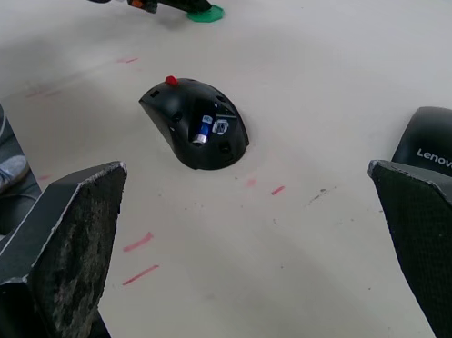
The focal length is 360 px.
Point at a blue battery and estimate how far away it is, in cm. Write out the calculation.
Pixel: (205, 132)
Endpoints: (198, 144), (210, 116)
Apparent size = √((210 - 198)² + (144 - 116)²) = 30 px
Physical size ≈ 2.3 cm
Distance from the camera = focal length × physical size / apparent size = 360 × 2.3 / 30 = 27.6 cm
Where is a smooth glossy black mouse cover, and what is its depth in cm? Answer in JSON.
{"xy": [443, 141], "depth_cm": 24.4}
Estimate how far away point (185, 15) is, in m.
0.46
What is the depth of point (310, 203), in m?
0.24
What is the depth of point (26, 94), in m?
0.34
